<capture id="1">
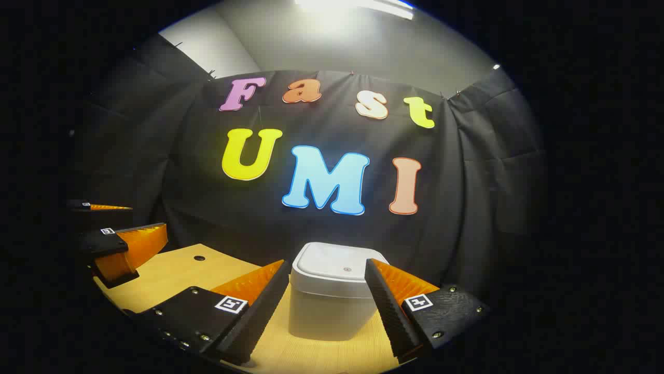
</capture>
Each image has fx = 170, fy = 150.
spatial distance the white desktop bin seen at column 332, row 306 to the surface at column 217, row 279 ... 44.6 centimetres.
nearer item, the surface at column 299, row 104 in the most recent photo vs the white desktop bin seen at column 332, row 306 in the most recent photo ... The white desktop bin seen at column 332, row 306 in the most recent photo.
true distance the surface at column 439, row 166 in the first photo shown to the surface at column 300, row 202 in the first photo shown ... 71.5 centimetres.
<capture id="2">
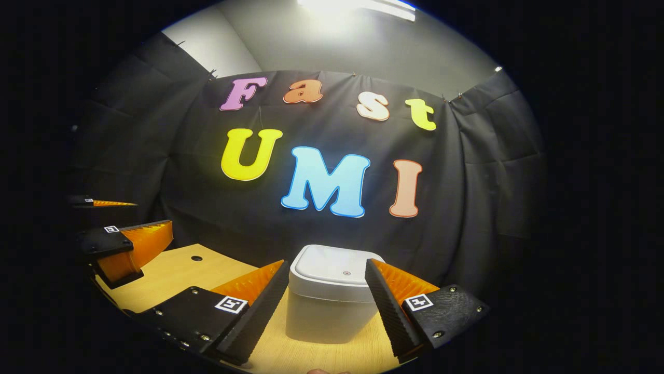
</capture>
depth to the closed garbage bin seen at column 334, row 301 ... 21.1 centimetres.
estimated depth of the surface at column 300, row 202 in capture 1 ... 66.3 centimetres.
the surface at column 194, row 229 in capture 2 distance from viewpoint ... 63.3 centimetres.
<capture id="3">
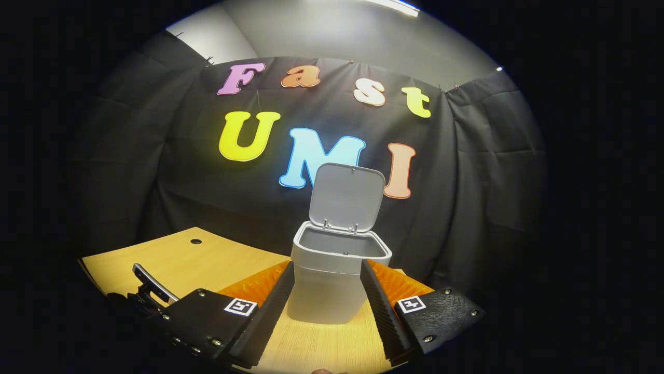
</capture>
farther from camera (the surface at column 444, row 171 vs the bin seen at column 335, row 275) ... The surface at column 444, row 171.
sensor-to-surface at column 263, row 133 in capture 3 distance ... 67.1 centimetres.
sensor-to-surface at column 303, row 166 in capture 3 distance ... 67.7 centimetres.
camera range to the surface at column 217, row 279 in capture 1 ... 39.7 centimetres.
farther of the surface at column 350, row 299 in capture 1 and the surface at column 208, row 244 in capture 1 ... The surface at column 208, row 244 in capture 1.
